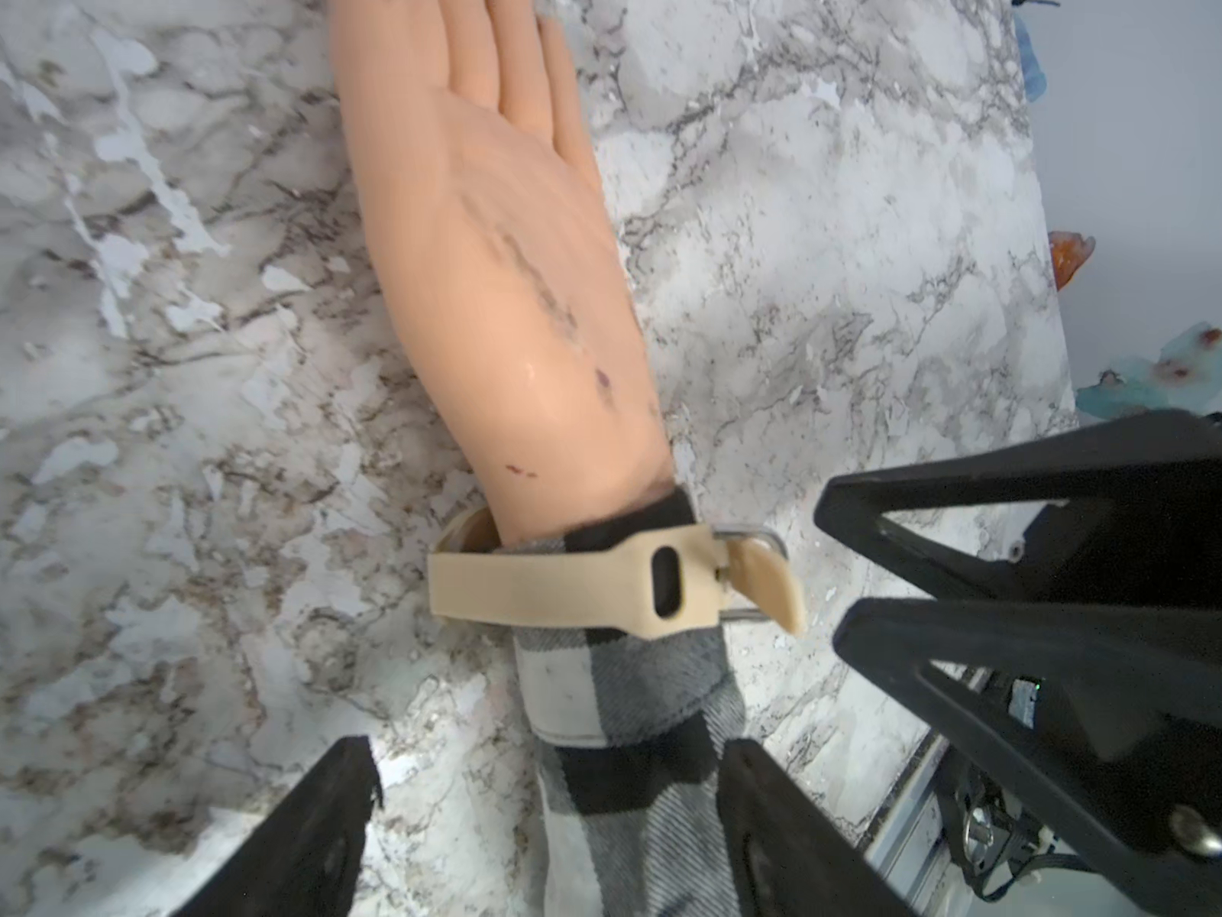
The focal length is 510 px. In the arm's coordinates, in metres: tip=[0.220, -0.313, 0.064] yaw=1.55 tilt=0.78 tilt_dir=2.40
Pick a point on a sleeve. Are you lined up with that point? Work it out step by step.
Sleeve: pixel (635, 690)
Spot straight below the gripper: (439, 684)
Gap right in the picture ≈ 0.023 m
Gap up in the picture ≈ 0.007 m
Picture right, in the arm's axes = (cos(yaw), sin(yaw)) = (cos(1.55), sin(1.55)) = (0.021, 1.000)
Picture up, in the arm's axes = (-sin(yaw), cos(yaw)) = (-1.000, 0.021)
Move = gap right × picture right + gap up × picture up = 0.023 × (0.021, 1.000) + 0.007 × (-1.000, 0.021) = (-0.007, 0.023) m
Goal = tip + move = (0.220, -0.313) + (-0.007, 0.023) = (0.213, -0.290) m
Distance to move = √((-0.007)² + 0.023²) = 0.024 m
Lined up (within 0.02 m)? 0.024 ≥ 0.02, so no
